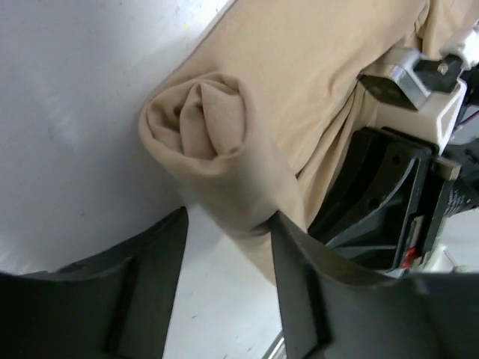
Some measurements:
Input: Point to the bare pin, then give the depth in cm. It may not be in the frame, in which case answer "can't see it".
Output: can't see it
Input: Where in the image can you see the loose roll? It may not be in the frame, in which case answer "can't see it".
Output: x=203, y=126
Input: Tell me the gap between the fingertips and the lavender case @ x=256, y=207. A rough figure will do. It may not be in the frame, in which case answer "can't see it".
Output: can't see it
